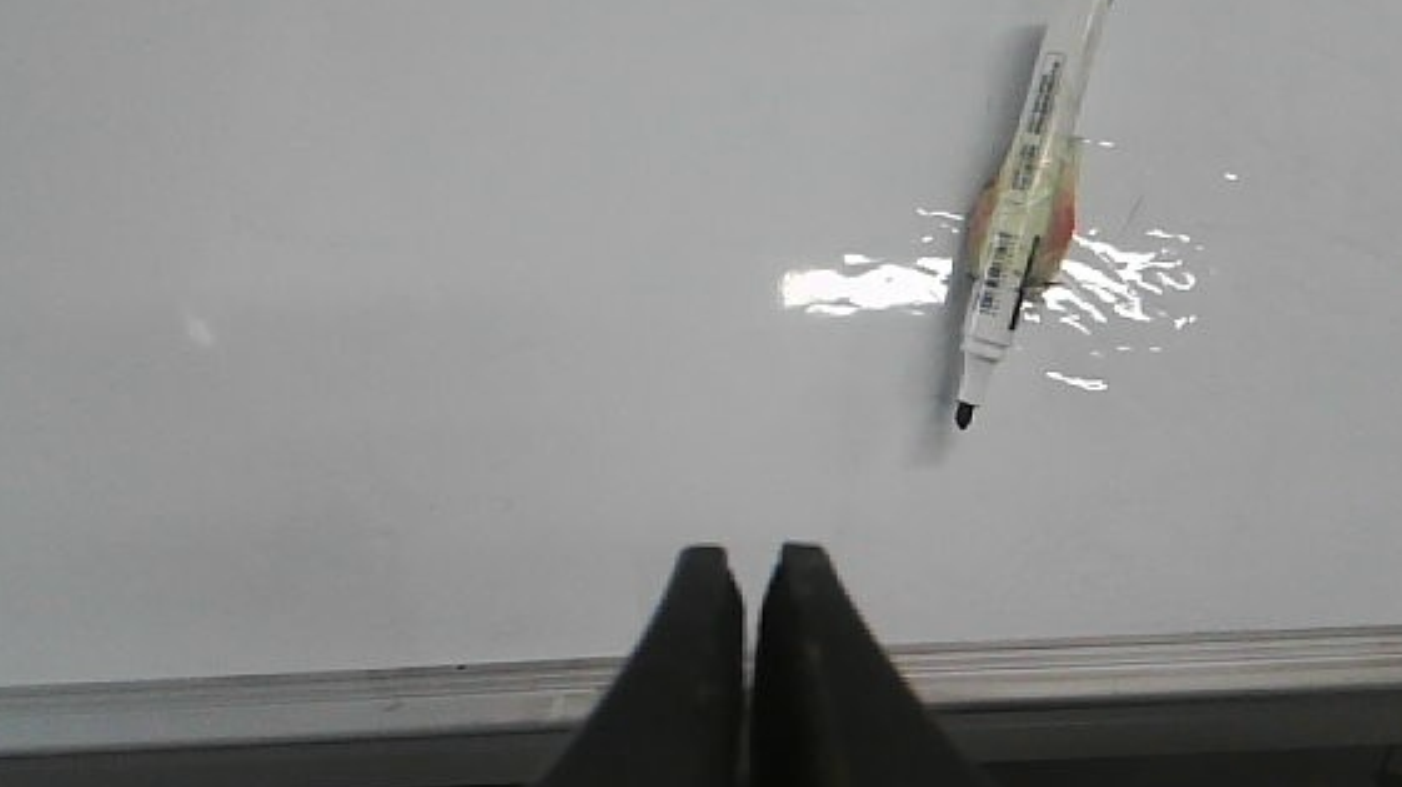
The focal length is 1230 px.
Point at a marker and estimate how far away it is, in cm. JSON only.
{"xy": [1025, 186], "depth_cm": 34.1}
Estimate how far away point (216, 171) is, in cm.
35.7
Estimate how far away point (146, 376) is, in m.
0.354
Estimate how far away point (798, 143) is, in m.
0.364
